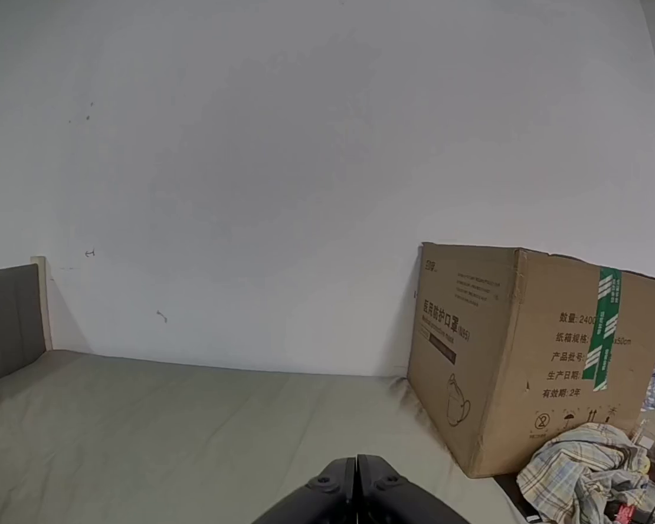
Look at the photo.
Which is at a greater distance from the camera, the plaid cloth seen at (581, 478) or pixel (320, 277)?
pixel (320, 277)
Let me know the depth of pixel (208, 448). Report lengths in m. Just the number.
0.639
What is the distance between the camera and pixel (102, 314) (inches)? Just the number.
44.9
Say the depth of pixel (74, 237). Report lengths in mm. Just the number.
1122
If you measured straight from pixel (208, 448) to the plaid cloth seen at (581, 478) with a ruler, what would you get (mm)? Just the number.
789
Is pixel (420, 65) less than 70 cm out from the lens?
no
